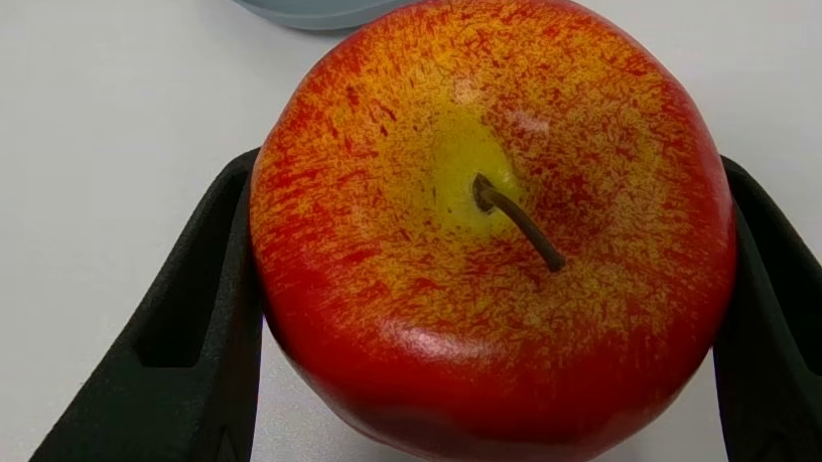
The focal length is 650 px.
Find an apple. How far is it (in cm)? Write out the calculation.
Position in the image: (492, 226)
Endpoints: (320, 396), (665, 70)
Size in the image = √((665 − 320)² + (396 − 70)²) = 475 px
Physical size ≈ 7.1 cm
Depth = focal length × physical size / size in the image = 650 × 7.1 / 475 = 9.7 cm
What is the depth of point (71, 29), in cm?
23.4
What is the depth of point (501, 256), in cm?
8.8
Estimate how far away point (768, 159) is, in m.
0.206
